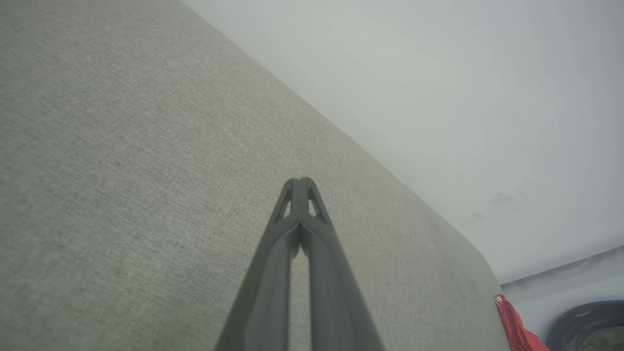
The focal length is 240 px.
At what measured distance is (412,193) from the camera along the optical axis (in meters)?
0.52

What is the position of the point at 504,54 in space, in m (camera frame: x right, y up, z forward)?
(0.444, 0.255, 0.530)

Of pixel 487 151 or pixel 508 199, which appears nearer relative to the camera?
pixel 487 151

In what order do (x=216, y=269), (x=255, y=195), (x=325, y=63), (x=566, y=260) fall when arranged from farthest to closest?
(x=566, y=260) → (x=325, y=63) → (x=255, y=195) → (x=216, y=269)

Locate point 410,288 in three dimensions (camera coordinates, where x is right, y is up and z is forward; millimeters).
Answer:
(124, -154, 296)

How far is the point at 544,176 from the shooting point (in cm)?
70.4

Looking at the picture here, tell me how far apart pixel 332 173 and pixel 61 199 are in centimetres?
26.6

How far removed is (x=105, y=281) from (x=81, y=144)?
0.308 feet

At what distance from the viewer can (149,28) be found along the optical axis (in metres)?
0.28

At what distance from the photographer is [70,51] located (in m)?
0.19

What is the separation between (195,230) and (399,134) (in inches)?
24.47

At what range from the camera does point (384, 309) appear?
0.820ft

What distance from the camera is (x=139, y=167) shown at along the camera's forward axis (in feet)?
0.56

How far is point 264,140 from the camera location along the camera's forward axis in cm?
28.2

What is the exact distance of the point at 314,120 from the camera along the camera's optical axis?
1.357 ft

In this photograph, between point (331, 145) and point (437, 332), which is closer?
point (437, 332)

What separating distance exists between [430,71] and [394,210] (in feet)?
1.25

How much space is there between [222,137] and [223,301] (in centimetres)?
14.8

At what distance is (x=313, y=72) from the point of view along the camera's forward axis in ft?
1.99

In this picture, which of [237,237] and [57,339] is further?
[237,237]

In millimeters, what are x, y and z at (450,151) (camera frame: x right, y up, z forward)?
(406, 44, 693)

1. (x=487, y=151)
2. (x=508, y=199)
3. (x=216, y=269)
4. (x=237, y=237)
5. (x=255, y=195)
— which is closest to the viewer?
(x=216, y=269)

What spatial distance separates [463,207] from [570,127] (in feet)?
1.19
